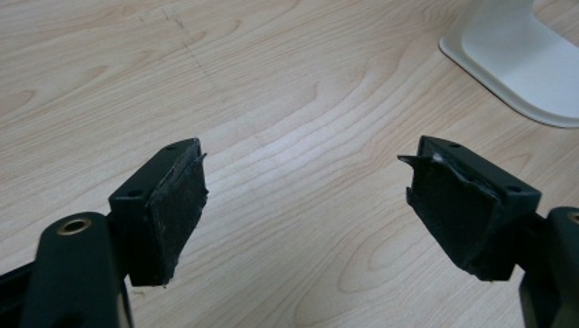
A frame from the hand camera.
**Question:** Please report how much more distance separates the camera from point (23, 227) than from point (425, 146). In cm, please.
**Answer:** 6.1 cm

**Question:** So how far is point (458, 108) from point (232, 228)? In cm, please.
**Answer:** 19.3 cm

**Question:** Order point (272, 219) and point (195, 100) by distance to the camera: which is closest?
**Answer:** Point (272, 219)

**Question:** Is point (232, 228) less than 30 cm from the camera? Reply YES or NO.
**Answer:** YES

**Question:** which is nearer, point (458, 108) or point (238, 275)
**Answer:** Point (238, 275)

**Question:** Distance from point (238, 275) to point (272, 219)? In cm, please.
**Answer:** 3.6 cm

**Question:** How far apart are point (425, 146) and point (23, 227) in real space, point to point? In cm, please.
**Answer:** 20.6 cm

